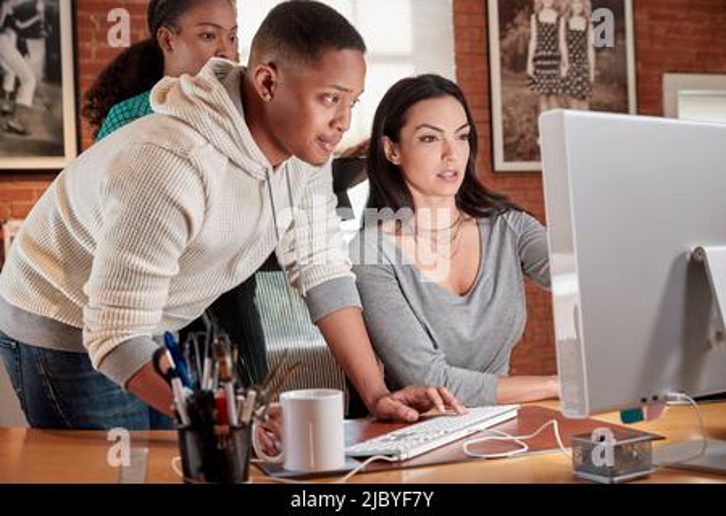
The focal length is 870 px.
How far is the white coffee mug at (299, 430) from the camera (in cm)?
89.2
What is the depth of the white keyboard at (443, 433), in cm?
103.4
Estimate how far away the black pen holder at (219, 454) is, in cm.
81.8
